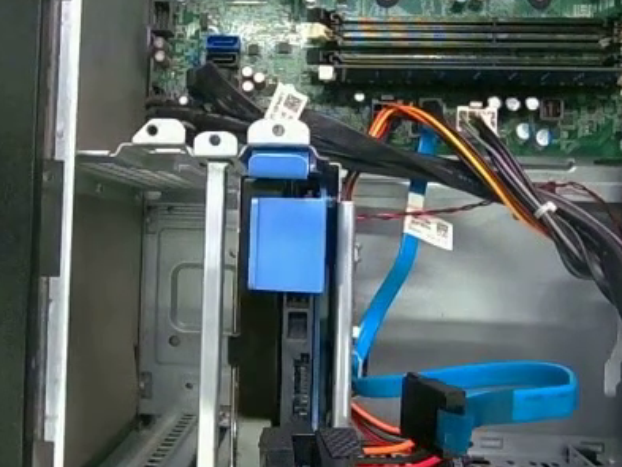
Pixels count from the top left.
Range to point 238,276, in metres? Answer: 0.181 metres from the camera.
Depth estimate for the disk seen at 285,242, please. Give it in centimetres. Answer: Estimated at 17.7 centimetres.
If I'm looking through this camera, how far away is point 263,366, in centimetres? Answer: I'd say 18.2 centimetres.
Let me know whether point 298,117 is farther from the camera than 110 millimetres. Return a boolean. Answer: True
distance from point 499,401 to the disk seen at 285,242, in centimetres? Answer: The distance is about 7.0 centimetres.
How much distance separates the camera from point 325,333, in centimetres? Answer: It's roughly 18.5 centimetres from the lens.
